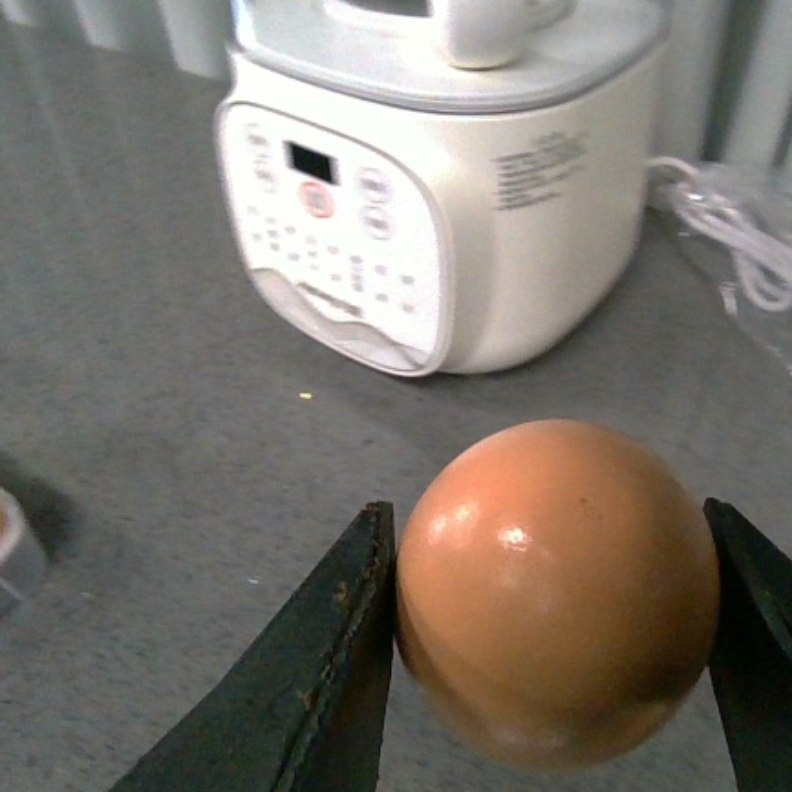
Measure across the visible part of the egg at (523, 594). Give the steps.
Real size ≈ 3.7 cm
Edges: (397, 594), (717, 594)
Size in pixels = 717 - 397 = 320 px
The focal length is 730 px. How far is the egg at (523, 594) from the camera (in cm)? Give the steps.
Depth = focal length * real size / size in pixels = 730 * 3.7 / 320 = 8.4 cm
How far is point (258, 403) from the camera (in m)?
0.416
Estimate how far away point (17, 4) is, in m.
0.836
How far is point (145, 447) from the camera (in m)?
0.387
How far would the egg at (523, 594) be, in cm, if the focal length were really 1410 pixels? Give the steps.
Depth = focal length * real size / size in pixels = 1410 * 3.7 / 320 = 16.3 cm
